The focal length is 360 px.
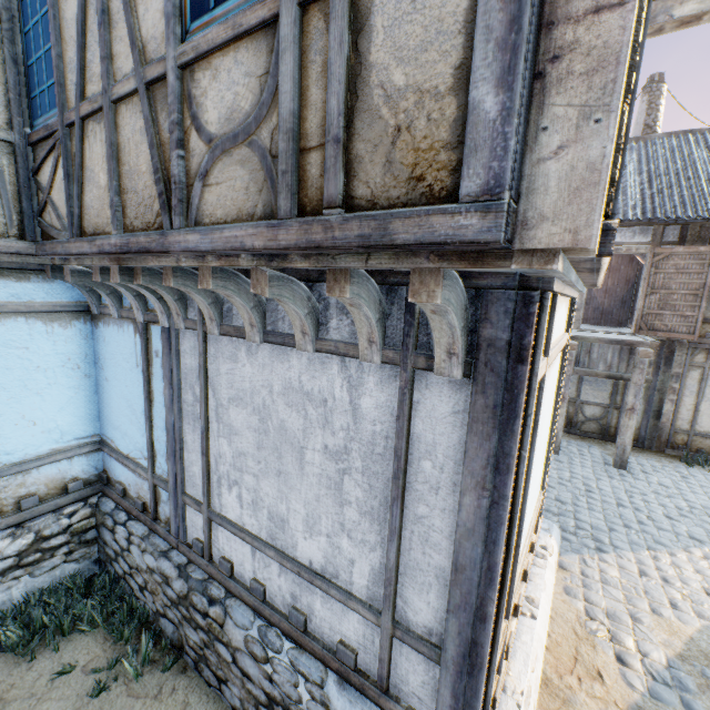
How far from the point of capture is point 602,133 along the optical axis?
3.50 feet

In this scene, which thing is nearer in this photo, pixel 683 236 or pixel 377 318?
pixel 377 318

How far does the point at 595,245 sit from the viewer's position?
1.11 m

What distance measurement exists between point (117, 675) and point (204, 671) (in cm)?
88

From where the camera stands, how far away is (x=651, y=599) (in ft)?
15.5

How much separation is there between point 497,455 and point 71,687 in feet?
15.0

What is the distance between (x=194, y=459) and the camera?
3.48 m

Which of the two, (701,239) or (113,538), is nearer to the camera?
(113,538)

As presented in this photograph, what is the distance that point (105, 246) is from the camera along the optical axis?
261 centimetres

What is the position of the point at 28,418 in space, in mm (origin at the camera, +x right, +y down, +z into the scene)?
(-3728, 728, 4051)

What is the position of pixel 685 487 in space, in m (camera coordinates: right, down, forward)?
(7.14, 2.87, 7.68)

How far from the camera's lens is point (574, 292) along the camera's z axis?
10.5 ft

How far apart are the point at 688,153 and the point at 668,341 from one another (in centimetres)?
540

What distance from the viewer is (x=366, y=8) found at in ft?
4.38

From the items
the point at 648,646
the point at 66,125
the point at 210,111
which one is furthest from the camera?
the point at 648,646

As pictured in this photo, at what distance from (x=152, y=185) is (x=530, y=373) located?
2.51 metres

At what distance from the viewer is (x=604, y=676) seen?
12.2 feet

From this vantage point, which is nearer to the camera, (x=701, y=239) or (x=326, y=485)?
(x=326, y=485)

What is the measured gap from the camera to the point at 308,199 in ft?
5.23

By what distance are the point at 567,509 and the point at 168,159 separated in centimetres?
793

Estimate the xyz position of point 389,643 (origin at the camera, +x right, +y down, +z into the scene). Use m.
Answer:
(0.23, 1.92, 2.36)

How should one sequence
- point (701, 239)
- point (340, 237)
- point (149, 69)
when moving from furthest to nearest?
point (701, 239), point (149, 69), point (340, 237)

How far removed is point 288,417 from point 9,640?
3.94 meters
